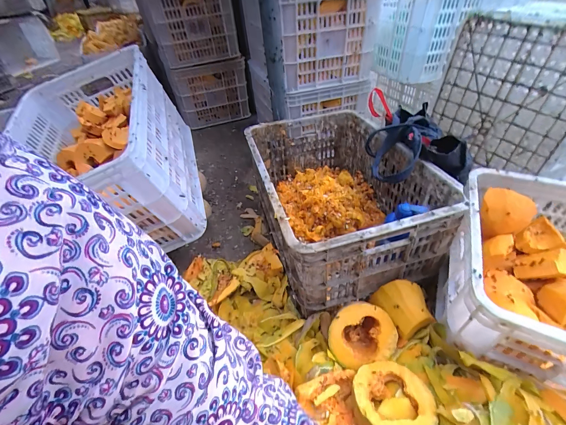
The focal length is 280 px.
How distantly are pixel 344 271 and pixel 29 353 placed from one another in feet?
1.579

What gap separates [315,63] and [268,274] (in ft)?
2.626

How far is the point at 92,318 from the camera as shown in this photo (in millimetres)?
127

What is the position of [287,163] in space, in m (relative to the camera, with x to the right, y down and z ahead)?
(0.015, -0.173, 0.975)

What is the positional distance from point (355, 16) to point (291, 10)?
0.799ft

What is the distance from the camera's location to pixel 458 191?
1.797 ft

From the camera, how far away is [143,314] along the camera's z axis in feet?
0.494

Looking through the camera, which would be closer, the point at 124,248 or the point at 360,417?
the point at 124,248

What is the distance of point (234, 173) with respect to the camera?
120.9 cm

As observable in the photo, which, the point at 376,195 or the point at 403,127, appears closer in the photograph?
the point at 403,127

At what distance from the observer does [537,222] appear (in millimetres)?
611

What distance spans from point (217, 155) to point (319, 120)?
0.601m

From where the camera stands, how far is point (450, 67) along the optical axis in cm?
82.4

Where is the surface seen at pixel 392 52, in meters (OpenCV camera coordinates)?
(0.455, -0.664, 1.152)

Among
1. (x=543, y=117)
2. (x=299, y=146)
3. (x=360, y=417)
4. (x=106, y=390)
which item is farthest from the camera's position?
(x=299, y=146)

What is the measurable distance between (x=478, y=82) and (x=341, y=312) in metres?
0.744

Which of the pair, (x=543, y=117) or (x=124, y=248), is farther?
(x=543, y=117)

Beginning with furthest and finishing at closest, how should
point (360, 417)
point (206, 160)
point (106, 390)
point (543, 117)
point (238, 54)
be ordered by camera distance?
1. point (238, 54)
2. point (206, 160)
3. point (543, 117)
4. point (360, 417)
5. point (106, 390)

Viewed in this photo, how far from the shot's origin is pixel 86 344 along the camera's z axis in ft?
0.417

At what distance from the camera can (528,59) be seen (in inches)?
26.05

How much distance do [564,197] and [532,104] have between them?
26.0 centimetres

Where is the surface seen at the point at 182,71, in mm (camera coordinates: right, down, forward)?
(-522, -733, 1441)

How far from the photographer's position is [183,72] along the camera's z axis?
56.51 inches
